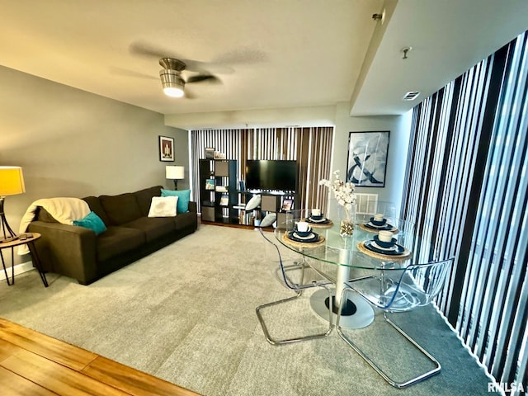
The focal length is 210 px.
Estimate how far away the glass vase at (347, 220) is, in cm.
221.1
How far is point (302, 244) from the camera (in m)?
1.941
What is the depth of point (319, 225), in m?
2.463
